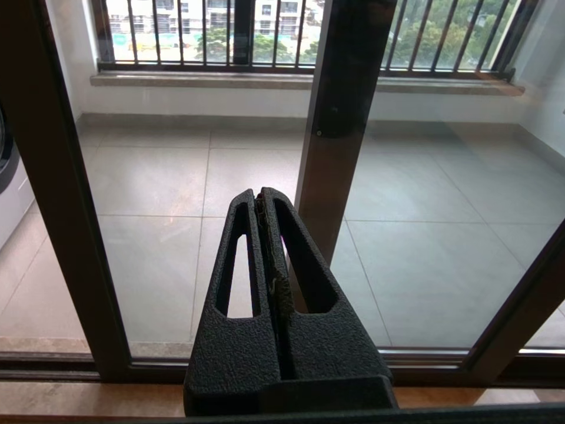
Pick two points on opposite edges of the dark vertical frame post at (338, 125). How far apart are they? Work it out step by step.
Physical size ≈ 9.1 cm
Opposite edges: (308, 118), (364, 132)
Size in pixels = sqrt((364 - 308)^2 + (132 - 118)^2) = 58 px
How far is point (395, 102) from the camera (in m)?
0.55
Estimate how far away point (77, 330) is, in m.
1.14
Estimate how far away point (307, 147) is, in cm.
60.9
